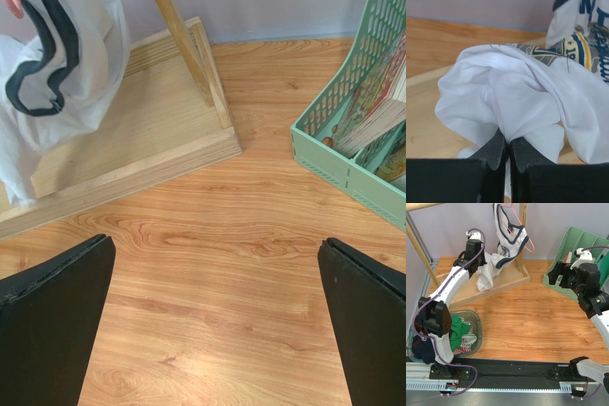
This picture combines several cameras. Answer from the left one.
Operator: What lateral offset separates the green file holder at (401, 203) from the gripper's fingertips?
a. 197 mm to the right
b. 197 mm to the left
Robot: a.
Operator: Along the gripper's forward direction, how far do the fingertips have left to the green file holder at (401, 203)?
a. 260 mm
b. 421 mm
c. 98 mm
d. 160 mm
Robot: d.
